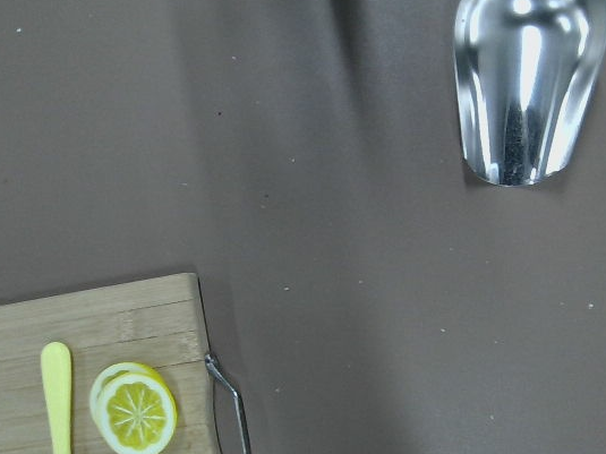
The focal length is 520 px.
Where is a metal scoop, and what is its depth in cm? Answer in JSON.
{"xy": [527, 48], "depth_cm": 34.8}
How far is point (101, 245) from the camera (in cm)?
40.9
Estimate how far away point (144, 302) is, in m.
0.386
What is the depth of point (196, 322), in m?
0.382
